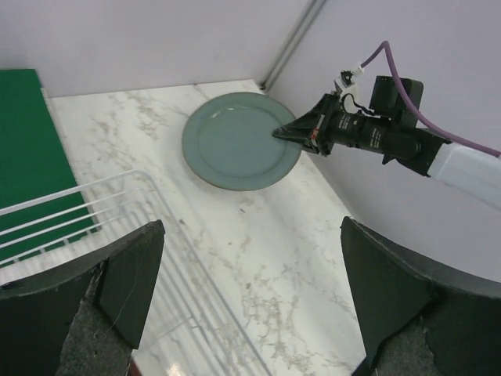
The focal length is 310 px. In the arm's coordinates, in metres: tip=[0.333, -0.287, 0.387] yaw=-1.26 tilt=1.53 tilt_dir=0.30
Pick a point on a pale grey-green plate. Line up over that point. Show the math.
Pale grey-green plate: pixel (230, 149)
Where the gripper would land: (141, 351)
Gap right in the picture ≈ 0.079 m
Gap up in the picture ≈ 0.339 m
Picture right, in the arm's axes = (cos(yaw), sin(yaw)) = (cos(-1.26), sin(-1.26)) = (0.306, -0.952)
Picture up, in the arm's axes = (-sin(yaw), cos(yaw)) = (0.952, 0.306)
Move = gap right × picture right + gap up × picture up = 0.079 × (0.306, -0.952) + 0.339 × (0.952, 0.306) = (0.347, 0.029) m
Target = tip + move = (0.333, -0.287) + (0.347, 0.029) = (0.680, -0.258) m
Length of the move = √(0.347² + 0.029²) = 0.348 m
Lined up already (within 0.02 m)? 0.348 ≥ 0.02, so no
